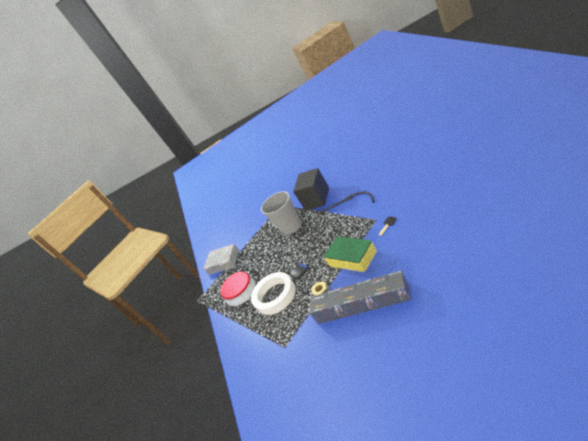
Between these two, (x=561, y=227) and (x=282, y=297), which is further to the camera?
(x=282, y=297)

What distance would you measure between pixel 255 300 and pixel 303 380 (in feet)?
0.805

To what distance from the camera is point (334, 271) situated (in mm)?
969

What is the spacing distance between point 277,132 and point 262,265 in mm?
741

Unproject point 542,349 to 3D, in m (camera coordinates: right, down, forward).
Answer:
(0.366, 0.190, 0.635)

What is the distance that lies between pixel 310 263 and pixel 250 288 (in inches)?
6.14

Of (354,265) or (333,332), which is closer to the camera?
(333,332)

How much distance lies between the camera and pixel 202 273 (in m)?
1.228

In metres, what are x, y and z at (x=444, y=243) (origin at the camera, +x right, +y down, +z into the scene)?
(0.305, 0.046, 0.874)

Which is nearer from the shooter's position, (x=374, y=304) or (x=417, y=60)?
(x=374, y=304)

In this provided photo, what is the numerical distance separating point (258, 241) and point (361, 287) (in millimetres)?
438

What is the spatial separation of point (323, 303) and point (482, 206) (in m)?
0.388

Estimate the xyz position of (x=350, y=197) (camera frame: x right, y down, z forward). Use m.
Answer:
(0.149, -0.062, 1.134)

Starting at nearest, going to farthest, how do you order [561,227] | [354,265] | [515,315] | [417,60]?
[515,315]
[561,227]
[354,265]
[417,60]

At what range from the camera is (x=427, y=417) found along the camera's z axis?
0.645 metres

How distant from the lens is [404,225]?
96.7 cm

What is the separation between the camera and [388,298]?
813mm

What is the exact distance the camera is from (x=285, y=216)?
43.85 inches

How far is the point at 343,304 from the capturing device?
834mm

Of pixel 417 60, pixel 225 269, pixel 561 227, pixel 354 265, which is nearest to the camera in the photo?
pixel 561 227

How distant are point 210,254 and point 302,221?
282 mm

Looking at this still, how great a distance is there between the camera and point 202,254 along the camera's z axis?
1.305 meters

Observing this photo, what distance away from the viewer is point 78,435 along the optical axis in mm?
2232
